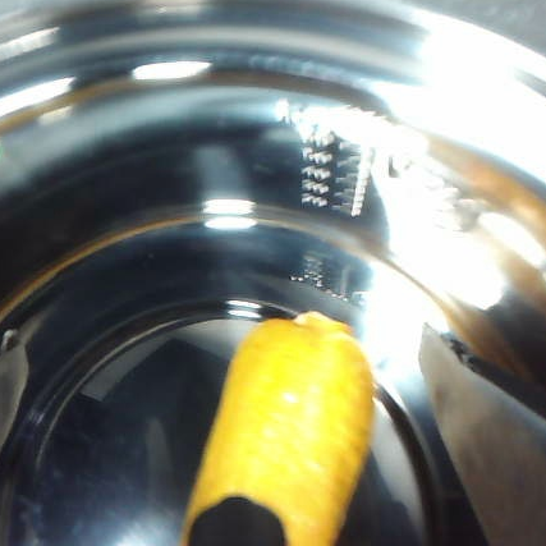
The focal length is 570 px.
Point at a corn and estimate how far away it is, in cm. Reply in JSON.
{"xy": [284, 423], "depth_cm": 13.8}
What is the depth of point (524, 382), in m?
0.108
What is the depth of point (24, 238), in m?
0.173
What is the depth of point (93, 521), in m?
0.189
